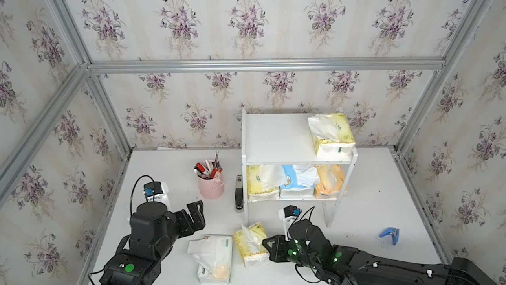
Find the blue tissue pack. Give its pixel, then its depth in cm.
(292, 188), 83.7 cm
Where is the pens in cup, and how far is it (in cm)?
(207, 170), 102.3 cm
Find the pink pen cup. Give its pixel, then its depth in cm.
(210, 188), 100.9 cm
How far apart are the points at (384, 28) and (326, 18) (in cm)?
19.1
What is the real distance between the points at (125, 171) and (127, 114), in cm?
23.0
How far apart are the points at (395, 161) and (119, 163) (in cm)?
116.6
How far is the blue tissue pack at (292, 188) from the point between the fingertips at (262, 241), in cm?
17.6
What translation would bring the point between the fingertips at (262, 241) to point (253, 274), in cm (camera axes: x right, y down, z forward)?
-2.4, 11.1, 5.4
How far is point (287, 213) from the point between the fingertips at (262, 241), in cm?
12.8
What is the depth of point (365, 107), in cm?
113.5
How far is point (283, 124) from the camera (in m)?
0.817
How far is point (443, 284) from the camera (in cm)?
45.7
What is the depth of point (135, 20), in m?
0.870
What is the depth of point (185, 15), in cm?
86.9
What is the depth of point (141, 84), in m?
1.028
